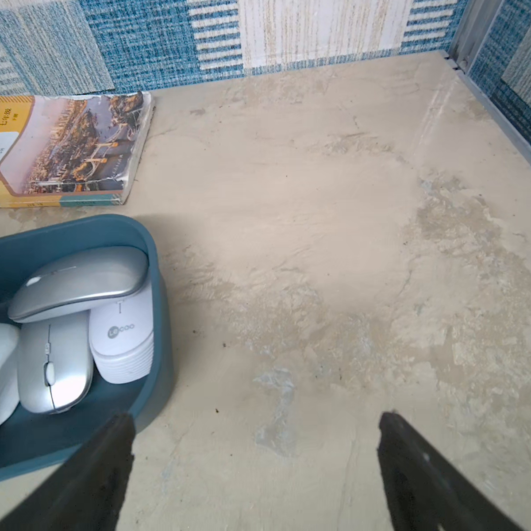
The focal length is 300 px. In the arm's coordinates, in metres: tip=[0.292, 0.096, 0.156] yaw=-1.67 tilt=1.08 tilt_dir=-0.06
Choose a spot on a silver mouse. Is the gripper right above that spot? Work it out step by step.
Silver mouse: pixel (55, 358)
Where the gripper would land: (272, 464)
Error right in the picture ≈ -0.168 m
Error up in the picture ≈ 0.064 m
Picture right, in the arm's axes = (cos(yaw), sin(yaw)) = (cos(-1.67), sin(-1.67)) = (-0.099, -0.995)
Picture up, in the arm's axes = (-sin(yaw), cos(yaw)) = (0.995, -0.099)
Move = error right × picture right + error up × picture up = -0.168 × (-0.099, -0.995) + 0.064 × (0.995, -0.099) = (0.080, 0.161) m
Target = tip + move = (0.292, 0.096) + (0.080, 0.161) = (0.372, 0.257) m
Distance to move = √(0.080² + 0.161²) = 0.180 m
Lined up (within 0.02 m)? 0.180 ≥ 0.02, so no
